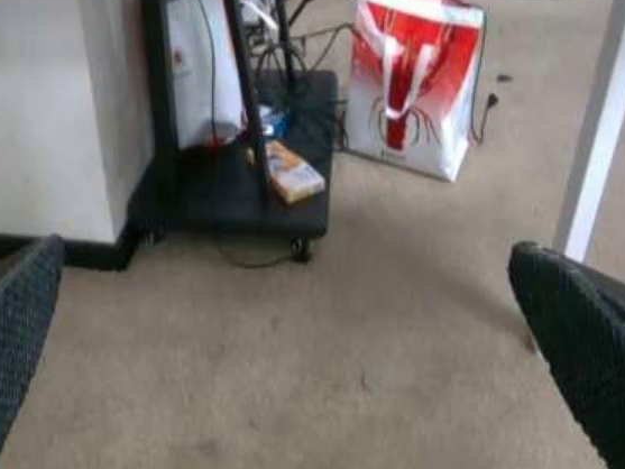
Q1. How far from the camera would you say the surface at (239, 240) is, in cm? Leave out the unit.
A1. 113.9

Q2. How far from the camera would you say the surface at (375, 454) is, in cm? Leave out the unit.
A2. 79.3

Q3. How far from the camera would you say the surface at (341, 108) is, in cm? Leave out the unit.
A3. 144.9

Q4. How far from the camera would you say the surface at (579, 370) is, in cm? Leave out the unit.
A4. 10.6

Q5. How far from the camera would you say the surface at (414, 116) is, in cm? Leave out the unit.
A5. 128.7

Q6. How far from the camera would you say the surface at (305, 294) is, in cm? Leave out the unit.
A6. 102.9

